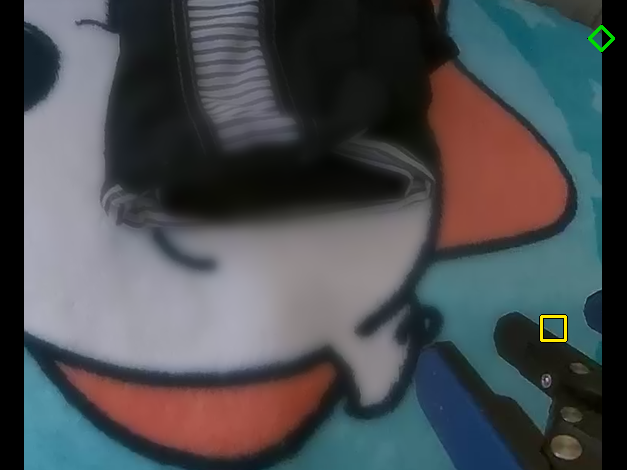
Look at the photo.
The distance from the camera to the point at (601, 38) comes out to 15.1 inches.
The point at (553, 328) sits 9.4 inches from the camera.
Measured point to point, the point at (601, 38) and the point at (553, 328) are 12.6 inches apart.
